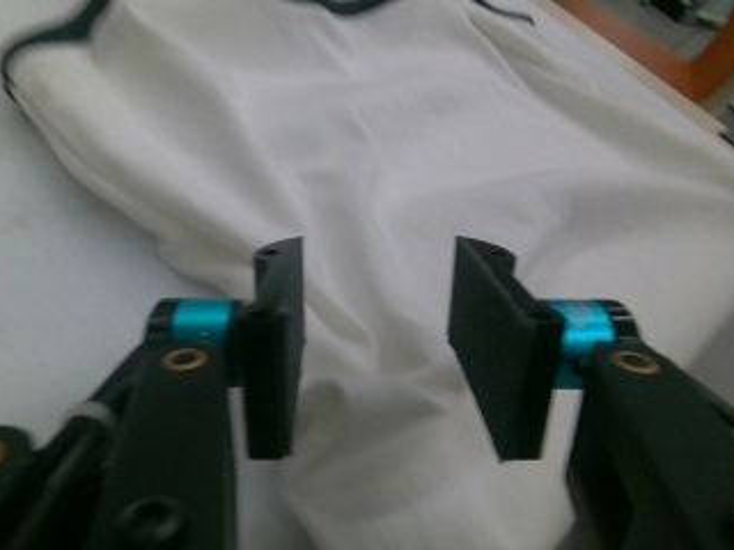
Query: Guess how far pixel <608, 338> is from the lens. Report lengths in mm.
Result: 82 millimetres.
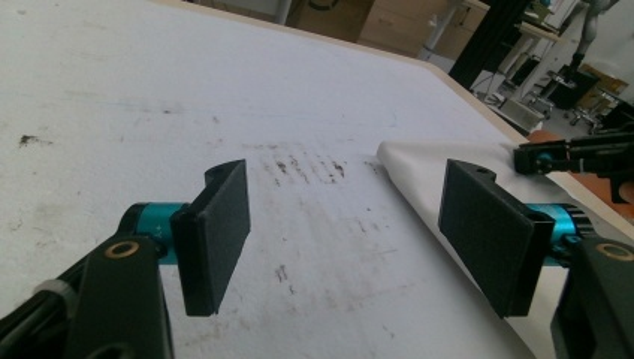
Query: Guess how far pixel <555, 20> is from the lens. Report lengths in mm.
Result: 2682 millimetres.
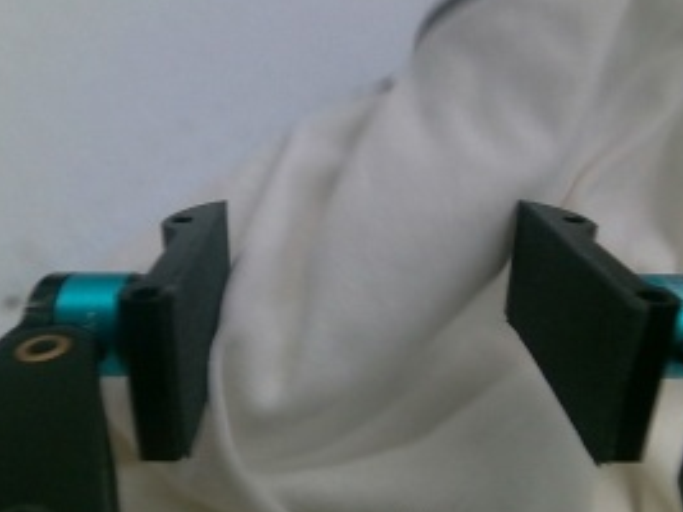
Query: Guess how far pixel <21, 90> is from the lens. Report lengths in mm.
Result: 154 millimetres.
